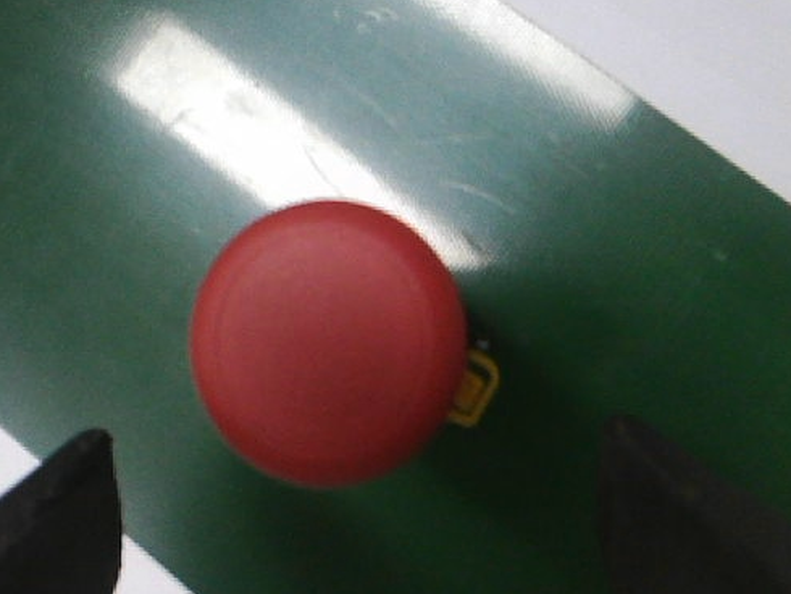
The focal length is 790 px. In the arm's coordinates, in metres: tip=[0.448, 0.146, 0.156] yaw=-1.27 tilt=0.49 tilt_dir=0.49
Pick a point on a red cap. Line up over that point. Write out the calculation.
Red cap: at (326, 339)
Going straight down, the gripper lands at: (373, 486)
Offset right in the picture ≈ -0.005 m
Offset up in the picture ≈ 0.020 m
Picture right, in the arm's axes = (cos(yaw), sin(yaw)) = (cos(-1.27), sin(-1.27)) = (0.296, -0.955)
Picture up, in the arm's axes = (-sin(yaw), cos(yaw)) = (0.955, 0.296)
Move = offset right * picture right + offset up * picture up = -0.005 * (0.296, -0.955) + 0.020 * (0.955, 0.296) = (0.018, 0.011) m
New position = tip + move = (0.448, 0.146) + (0.018, 0.011) = (0.466, 0.157) m
Distance to move = sqrt(0.018^2 + 0.011^2) = 0.021 m
Lined up before moving (within 0.02 m)? 0.021 >= 0.02, so no
